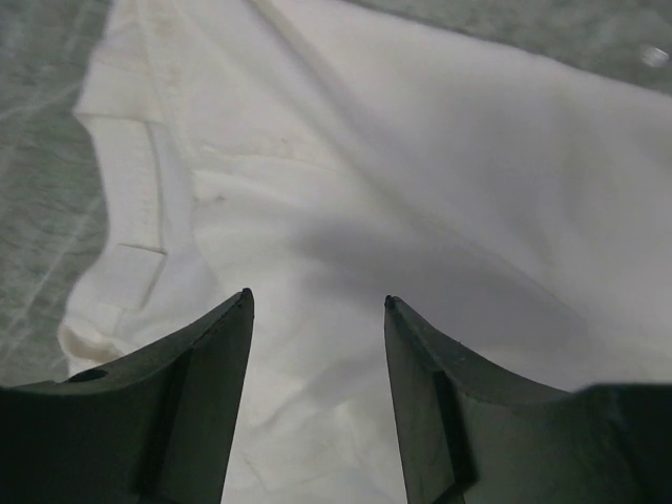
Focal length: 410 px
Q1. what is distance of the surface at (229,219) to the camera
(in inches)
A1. 7.7 in.

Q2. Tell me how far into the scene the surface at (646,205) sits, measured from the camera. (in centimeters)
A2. Maybe 16.0 cm.

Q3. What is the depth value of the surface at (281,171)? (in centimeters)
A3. The camera is 18.6 cm from the surface at (281,171).

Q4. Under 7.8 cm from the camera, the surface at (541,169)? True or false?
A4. False

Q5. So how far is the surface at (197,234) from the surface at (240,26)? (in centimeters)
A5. Straight line: 9.2 cm.

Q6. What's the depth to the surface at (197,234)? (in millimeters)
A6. Approximately 191 mm.

